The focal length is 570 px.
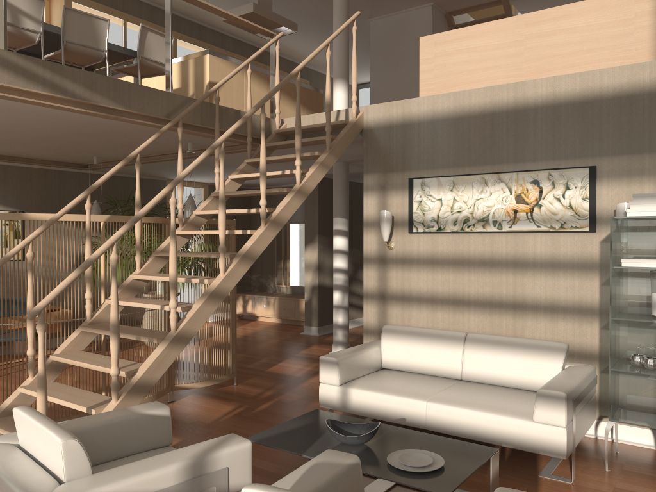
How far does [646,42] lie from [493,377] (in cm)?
269

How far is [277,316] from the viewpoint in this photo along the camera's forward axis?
9606 mm

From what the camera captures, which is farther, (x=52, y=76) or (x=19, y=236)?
(x=19, y=236)

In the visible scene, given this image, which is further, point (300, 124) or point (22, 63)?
point (300, 124)

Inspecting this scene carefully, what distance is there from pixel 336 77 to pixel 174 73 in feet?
6.43

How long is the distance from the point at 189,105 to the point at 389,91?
5010 mm

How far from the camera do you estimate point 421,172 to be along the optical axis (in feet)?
16.4

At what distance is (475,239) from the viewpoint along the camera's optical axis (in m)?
4.71

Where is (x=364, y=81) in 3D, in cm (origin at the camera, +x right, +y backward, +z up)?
(85, -1328, 384)

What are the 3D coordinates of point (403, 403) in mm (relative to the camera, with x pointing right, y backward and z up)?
(517, -3872, -1072)

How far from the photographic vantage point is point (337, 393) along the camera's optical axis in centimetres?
419

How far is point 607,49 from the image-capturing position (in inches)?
169

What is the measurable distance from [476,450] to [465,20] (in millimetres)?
8628

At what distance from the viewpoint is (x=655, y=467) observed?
3.62 metres

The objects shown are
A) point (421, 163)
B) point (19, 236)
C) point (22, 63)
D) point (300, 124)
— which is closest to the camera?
point (22, 63)

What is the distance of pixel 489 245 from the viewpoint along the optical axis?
465 cm

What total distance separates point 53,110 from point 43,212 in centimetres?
340

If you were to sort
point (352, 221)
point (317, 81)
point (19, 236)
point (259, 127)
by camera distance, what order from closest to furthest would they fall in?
point (259, 127)
point (19, 236)
point (352, 221)
point (317, 81)

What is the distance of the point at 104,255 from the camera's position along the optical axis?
4350 mm

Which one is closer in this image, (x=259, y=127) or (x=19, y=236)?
(x=259, y=127)

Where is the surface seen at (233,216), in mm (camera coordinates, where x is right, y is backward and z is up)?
(-1714, -10305, 540)

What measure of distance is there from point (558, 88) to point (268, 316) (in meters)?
6.54

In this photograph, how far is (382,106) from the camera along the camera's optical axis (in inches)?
205
